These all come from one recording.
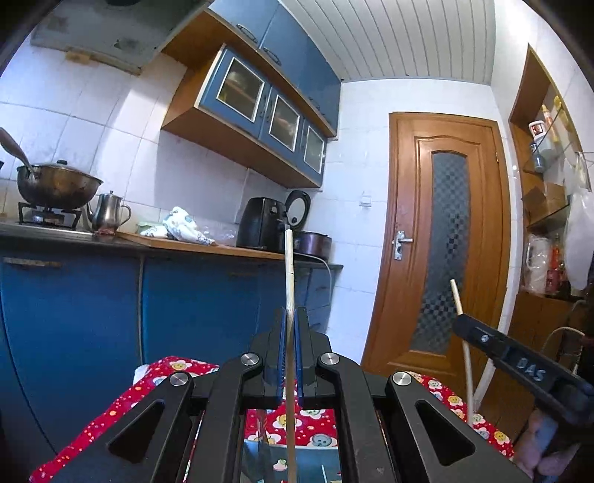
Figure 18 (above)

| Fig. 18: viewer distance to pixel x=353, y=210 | 1.50m |
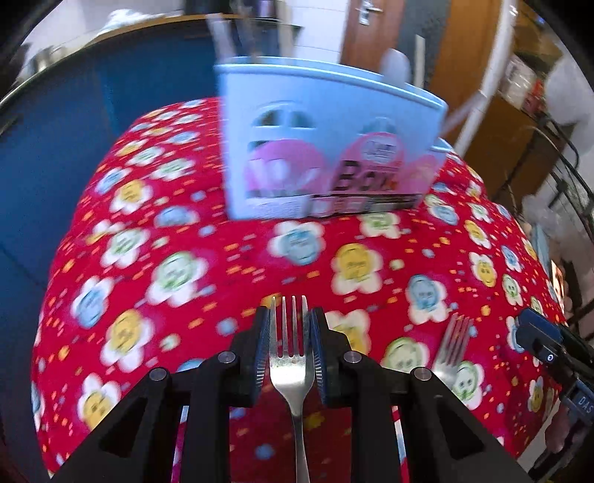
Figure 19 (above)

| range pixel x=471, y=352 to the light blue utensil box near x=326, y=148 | 0.17m |
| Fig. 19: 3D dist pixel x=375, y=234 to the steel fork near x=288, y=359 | 0.11m |
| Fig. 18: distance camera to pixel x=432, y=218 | 1.20m |
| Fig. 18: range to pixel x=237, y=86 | 0.82m |
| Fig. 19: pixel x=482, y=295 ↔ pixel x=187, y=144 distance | 0.34m |
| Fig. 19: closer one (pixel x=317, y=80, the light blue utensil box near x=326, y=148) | Pixel x=317, y=80 |
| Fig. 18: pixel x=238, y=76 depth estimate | 0.81m |
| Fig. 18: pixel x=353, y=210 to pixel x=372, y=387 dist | 1.52m |
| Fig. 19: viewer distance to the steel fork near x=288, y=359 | 0.11m |
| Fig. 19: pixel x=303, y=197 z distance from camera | 0.16m |
